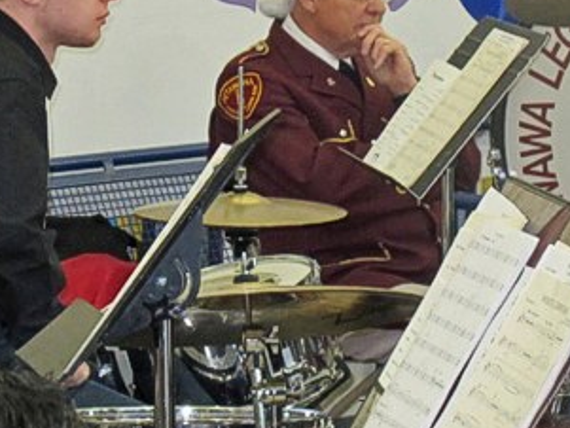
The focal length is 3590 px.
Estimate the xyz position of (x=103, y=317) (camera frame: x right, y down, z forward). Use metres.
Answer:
(-0.25, 0.14, 4.98)

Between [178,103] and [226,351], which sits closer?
[226,351]

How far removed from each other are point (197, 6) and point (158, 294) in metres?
4.65

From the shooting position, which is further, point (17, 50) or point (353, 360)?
point (353, 360)

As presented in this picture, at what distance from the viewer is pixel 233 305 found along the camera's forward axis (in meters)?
6.10

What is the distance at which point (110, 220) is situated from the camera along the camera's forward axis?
9.43 m

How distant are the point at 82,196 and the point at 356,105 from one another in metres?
0.85

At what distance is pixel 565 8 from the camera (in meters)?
8.70

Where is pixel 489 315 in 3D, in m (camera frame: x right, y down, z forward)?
(0.25, 0.12, 4.35)

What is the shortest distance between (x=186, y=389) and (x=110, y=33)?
1.97 meters

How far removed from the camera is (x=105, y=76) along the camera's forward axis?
9.64m

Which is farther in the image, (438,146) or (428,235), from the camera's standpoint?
(428,235)

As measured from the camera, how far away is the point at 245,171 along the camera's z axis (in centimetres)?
856

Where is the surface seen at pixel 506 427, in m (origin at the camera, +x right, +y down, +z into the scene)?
(0.25, 0.24, 4.10)

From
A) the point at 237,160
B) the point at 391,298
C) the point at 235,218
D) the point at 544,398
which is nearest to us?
the point at 544,398

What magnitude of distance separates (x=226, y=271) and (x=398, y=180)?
4.15ft

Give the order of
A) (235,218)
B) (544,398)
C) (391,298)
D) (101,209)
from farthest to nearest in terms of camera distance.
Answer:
(101,209) → (235,218) → (391,298) → (544,398)

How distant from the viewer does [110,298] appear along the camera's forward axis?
754cm

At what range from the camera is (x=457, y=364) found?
4371mm

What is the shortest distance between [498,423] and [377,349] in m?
3.98

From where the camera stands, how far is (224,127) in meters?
8.93

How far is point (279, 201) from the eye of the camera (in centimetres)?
798

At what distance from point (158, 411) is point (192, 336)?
3.13ft
